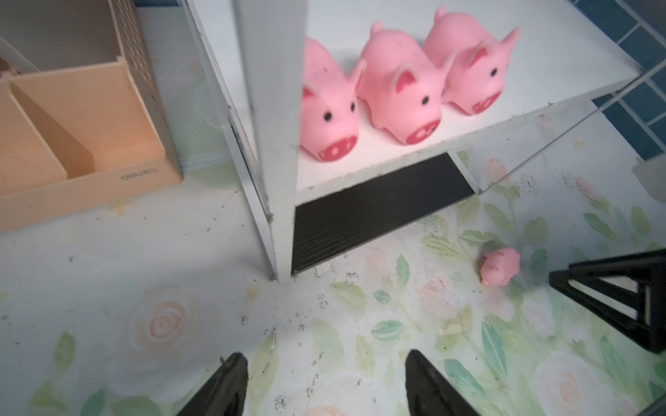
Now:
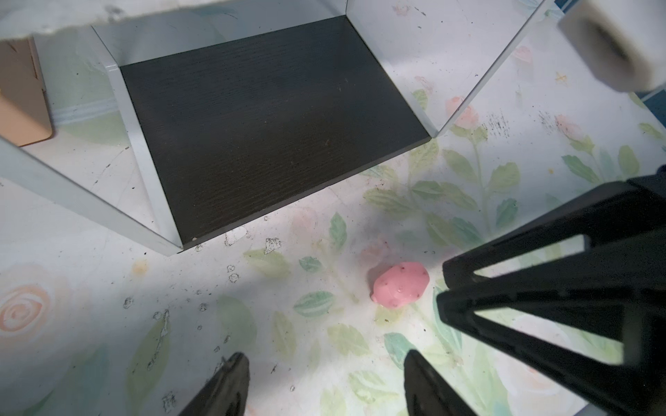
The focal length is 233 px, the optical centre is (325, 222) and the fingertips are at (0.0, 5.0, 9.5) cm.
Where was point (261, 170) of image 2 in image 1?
[343, 216]
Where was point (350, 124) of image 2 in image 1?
[410, 180]
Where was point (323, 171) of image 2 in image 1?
[390, 219]
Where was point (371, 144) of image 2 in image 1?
[428, 197]
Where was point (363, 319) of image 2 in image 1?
[426, 345]
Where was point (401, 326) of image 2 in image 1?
[457, 353]
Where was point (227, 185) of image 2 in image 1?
[318, 227]
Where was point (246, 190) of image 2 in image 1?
[332, 233]
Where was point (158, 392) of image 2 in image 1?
[271, 395]
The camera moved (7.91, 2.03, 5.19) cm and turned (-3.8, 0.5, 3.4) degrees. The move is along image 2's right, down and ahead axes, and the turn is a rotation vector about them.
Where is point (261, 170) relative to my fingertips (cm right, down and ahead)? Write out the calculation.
Match in image 1: (343, 216)
Lens distortion: small
Without the rotation = (343, 216) rotated by (3.8, -0.5, -3.4) degrees = (340, 200)
Shift in x = 340 − 261 = 79 px
Pixels from centre = 340 − 325 = 15 px
Depth = (focal length × move right − pixels from centre × move ahead) ÷ shift = (233 × 7.91 − 15 × 5.19) ÷ 79 = (1843.03 − 77.85) ÷ 79 = 1765.18 ÷ 79 = 22.3 cm
Right of the camera ≈ -6.1 cm
Down from the camera ≈ -4.7 cm
From the fingertips = (right, down, depth) − fingertips = (-6.1, -4.7, 22.3) − (0.0, 5.0, 9.5) = (-6.1, -9.7, 12.8) cm
Between the fingers? no
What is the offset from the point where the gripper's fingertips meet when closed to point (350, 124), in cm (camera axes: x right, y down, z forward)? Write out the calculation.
Match in image 1: (410, 180)
Lens distortion: small
Without the rotation = (410, 180) rotated by (3.8, -0.5, -3.4) degrees = (406, 159)
Shift in x = 406 − 350 = 56 px
Pixels from centre = 406 − 325 = 81 px
Depth = (focal length × move right − pixels from centre × move ahead) ÷ shift = (233 × 7.91 − 81 × 5.19) ÷ 56 = (1843.03 − 420.39) ÷ 56 = 1422.64 ÷ 56 = 25.4 cm
Right of the camera ≈ 2.7 cm
Down from the camera ≈ -10.0 cm
From the fingertips = (right, down, depth) − fingertips = (2.7, -10.0, 25.4) − (0.0, 5.0, 9.5) = (2.7, -15.0, 15.9) cm
Between the fingers? no
